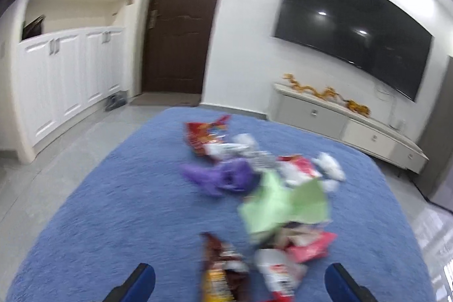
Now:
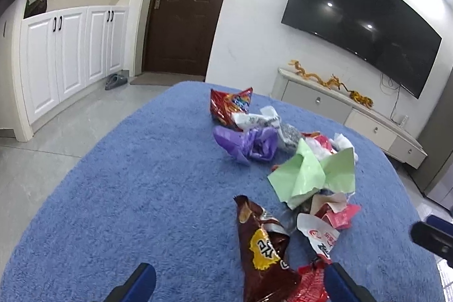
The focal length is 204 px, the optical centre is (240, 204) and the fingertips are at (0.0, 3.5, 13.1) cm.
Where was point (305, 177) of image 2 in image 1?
[271, 212]
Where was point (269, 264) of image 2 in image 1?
out of view
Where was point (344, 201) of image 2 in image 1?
[314, 231]
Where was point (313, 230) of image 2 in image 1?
[279, 265]
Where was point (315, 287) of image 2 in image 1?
out of view
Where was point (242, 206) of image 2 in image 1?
[206, 243]
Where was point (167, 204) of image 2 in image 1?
[140, 241]
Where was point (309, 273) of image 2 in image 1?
out of view
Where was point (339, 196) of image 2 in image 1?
[307, 228]
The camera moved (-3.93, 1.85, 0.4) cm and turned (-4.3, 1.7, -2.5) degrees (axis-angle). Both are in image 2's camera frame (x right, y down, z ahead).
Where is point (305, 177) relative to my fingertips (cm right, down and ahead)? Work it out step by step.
Same point in image 1: (271, 212)
Lens distortion: too large to triangulate
Estimated depth ≈ 18.2 cm
Right of the camera ≈ 6.1 cm
Down from the camera ≈ -2.4 cm
Offset = (right, down, depth) - fingertips = (6.1, -2.4, 18.2) - (0.0, 3.5, 13.1) = (6.1, -5.9, 5.1) cm
Between the fingers? no
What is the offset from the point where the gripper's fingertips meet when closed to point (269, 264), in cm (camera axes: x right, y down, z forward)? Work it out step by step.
Same point in image 1: out of view, so can't triangulate
Estimated depth ≈ 13.6 cm
Right of the camera = (x - centre x) × depth / focal length = (269 - 240) × 13.6 / 204 = 1.9 cm
Down from the camera = (y - centre y) × depth / focal length = (264 - 204) × 13.6 / 204 = 4.0 cm
Offset = (right, down, depth) - fingertips = (1.9, 4.0, 13.6) - (0.0, 3.5, 13.1) = (1.9, 0.5, 0.5) cm
Between the fingers? maybe
